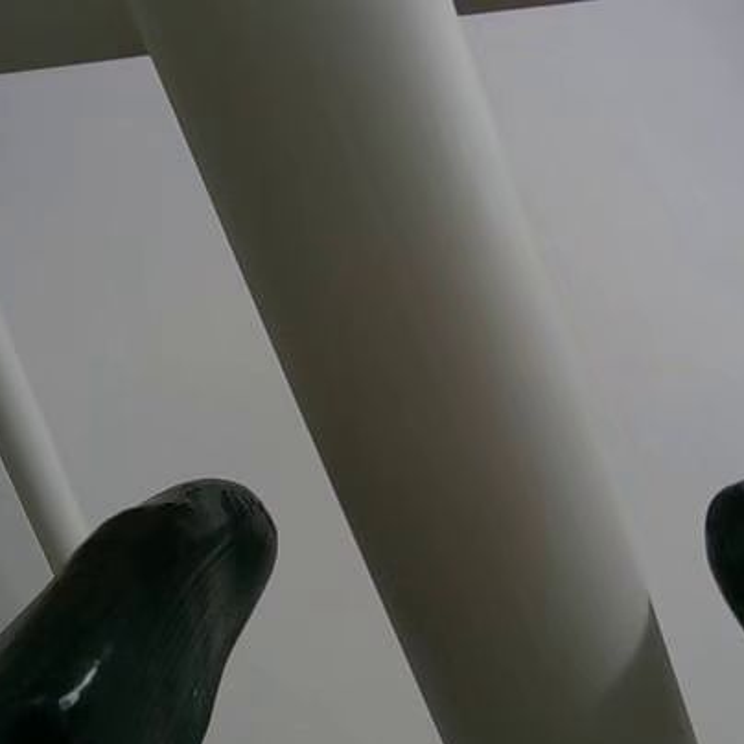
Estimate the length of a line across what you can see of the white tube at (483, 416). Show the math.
Physical size ~ 3.1 cm
Endpoints: (333, 481), (577, 377)
Size in pixels = sqrt((577 - 333)**2 + (481 - 377)**2) = 265 px
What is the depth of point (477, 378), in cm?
7.8
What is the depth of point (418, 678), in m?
0.091
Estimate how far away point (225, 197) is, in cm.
7.9
